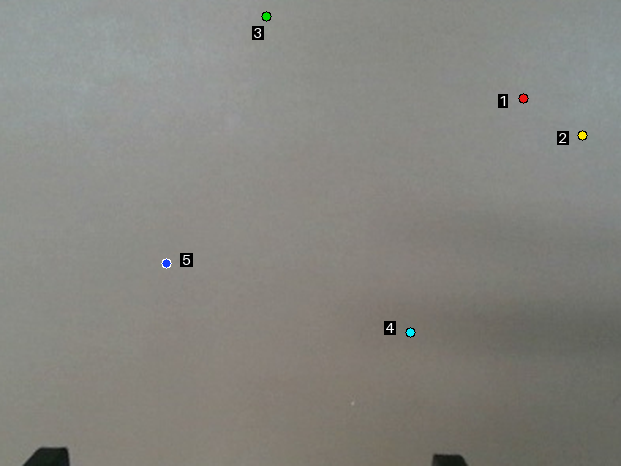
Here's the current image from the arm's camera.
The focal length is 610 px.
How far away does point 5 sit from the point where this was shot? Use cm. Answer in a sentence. Measured from the camera, point 5 is 60.6 cm away.
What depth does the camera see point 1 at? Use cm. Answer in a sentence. Point 1 sits 57.9 cm from the camera.
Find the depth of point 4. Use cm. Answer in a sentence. The distance from the camera to point 4 is 61.5 cm.
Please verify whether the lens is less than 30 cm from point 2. No.
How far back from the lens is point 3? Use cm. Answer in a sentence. Point 3 is at a depth of 56.9 cm.
